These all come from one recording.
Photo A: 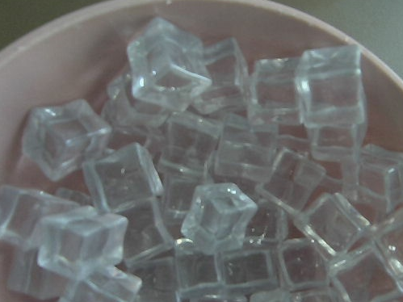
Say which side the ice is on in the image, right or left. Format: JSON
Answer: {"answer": "left"}
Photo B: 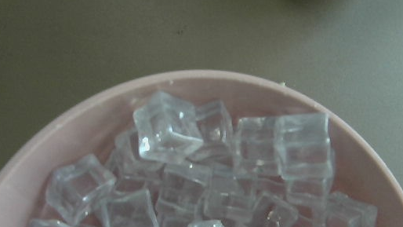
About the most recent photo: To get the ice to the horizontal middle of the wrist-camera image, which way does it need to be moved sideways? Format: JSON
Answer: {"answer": "right"}
